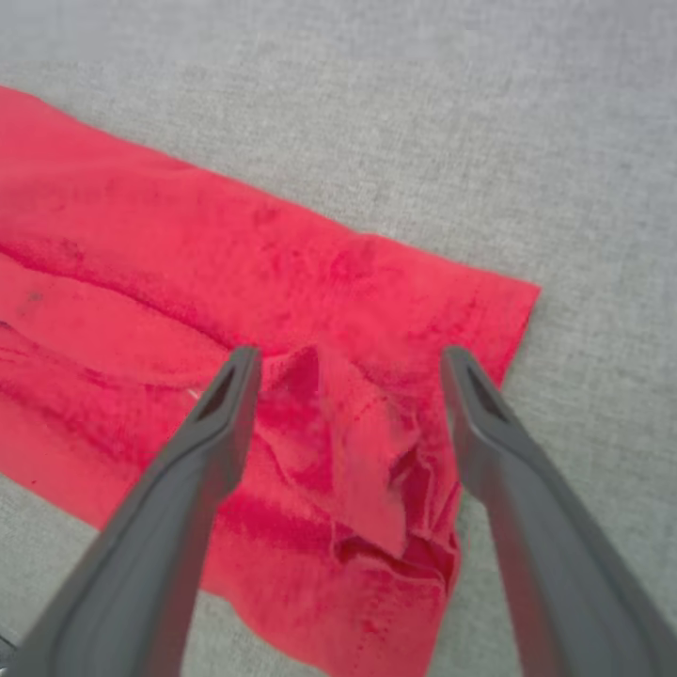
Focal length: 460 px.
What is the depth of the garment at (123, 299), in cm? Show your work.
Actual span ≈ 13.3 cm
Endpoints: (48, 499), (176, 160)
Apparent span = sqrt((176 - 48)^2 + (499 - 160)^2) = 362 px
Depth = focal length * actual span / apparent span = 460 * 13.3 / 362 = 16.9 cm
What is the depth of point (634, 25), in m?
0.170
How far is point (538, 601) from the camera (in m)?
0.061
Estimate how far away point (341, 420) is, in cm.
13.6
